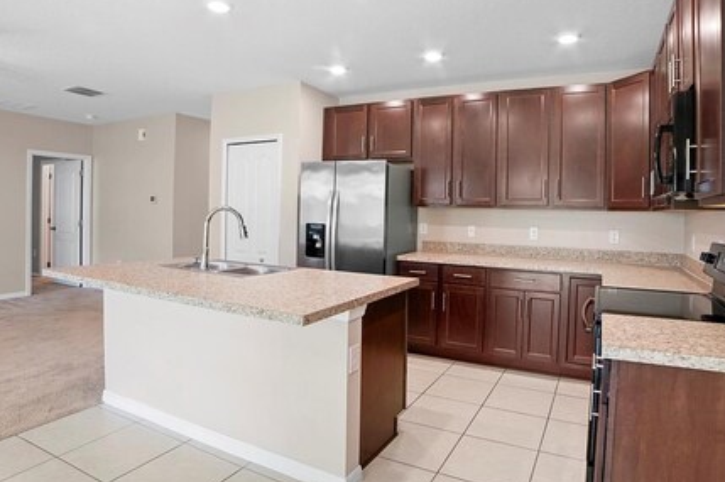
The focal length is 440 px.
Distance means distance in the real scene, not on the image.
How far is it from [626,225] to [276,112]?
3488 mm

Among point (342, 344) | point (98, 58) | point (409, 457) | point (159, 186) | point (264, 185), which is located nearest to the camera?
point (342, 344)

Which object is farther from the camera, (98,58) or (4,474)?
(98,58)

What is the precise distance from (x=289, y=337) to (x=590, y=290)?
234 centimetres

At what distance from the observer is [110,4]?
2715 mm

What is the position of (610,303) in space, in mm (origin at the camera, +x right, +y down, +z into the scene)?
(1207, 294, 2053)

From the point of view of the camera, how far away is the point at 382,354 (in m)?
2.40

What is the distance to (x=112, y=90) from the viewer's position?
16.2 ft

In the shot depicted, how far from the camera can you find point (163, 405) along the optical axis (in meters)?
2.79

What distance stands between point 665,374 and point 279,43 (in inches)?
124

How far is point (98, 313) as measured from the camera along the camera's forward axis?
5.50m

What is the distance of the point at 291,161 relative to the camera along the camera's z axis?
436cm

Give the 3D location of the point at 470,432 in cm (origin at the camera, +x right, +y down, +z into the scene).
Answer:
(66, 113, 268)

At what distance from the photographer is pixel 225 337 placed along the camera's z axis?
8.06 ft

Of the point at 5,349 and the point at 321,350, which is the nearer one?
the point at 321,350

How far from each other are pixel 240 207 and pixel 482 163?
2.64 m

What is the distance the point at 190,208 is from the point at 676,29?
612 centimetres

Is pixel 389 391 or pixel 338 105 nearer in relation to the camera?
pixel 389 391

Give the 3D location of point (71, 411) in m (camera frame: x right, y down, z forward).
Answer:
(-1.82, 1.06, 3.01)

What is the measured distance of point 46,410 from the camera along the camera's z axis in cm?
304

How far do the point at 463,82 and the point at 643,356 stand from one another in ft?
11.2

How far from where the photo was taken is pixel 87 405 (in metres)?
3.10

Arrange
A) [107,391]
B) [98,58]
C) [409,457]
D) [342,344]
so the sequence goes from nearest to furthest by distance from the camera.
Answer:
[342,344] → [409,457] → [107,391] → [98,58]
